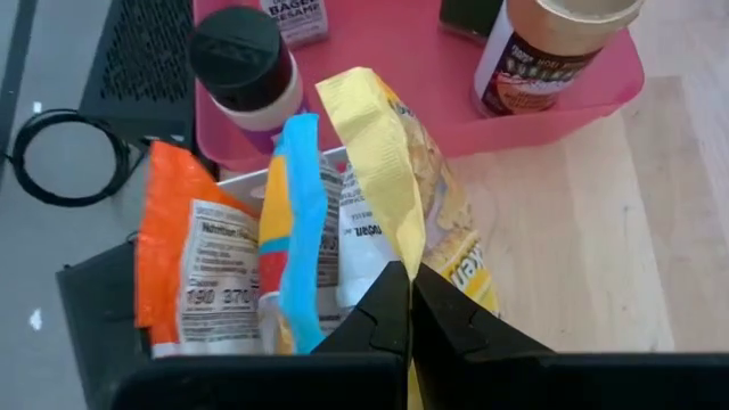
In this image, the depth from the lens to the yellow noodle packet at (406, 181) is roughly 0.104 m.
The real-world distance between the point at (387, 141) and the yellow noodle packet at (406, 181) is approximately 0.013 m.
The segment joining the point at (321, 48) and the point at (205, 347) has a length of 0.236 m.
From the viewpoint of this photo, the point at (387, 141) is 0.108 m away.
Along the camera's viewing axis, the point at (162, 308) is 0.121 m out.
